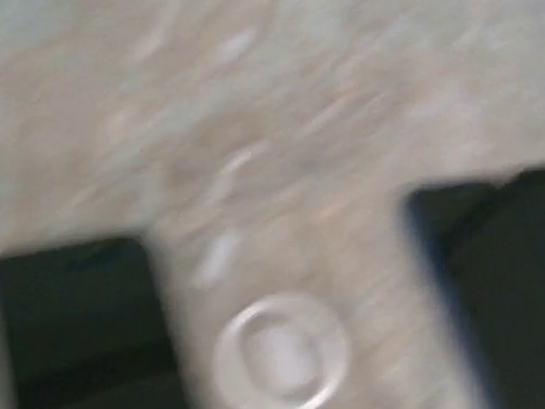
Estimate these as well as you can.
Distance of pixel (33, 295) relative to pixel (541, 408)? I need it in centimetres.

23.5 centimeters

Find the distance between pixel (346, 267) and pixel (490, 70). I need it in centimetres.

19.8 centimeters

Pixel (490, 70) nearer to the lens than pixel (346, 267)? True or false?

false

How far into the scene is pixel (33, 295), counting from the camera? I need it in centimetres.

25.6 centimeters

Has pixel (541, 408) got more than 40 centimeters of space between it and the camera? True or false?

false

For this image, determine the depth of pixel (186, 377). I need it in centimetres.

25.1 centimeters

